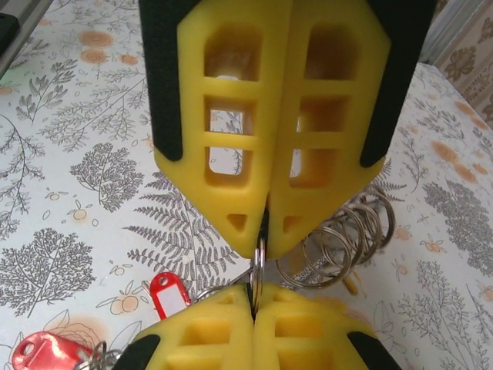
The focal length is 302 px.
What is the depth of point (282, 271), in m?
0.241
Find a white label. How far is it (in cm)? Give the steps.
Pixel: (165, 293)
Edges: (161, 305), (181, 295)
Span in pixels = √((181 - 161)² + (305 - 295)²) = 22 px
Actual span ≈ 1.5 cm
Distance from the camera = focal length · actual span / span in pixels = 302 · 1.5 / 22 = 20.6 cm
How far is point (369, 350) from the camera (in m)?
0.057
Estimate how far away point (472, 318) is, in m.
0.265
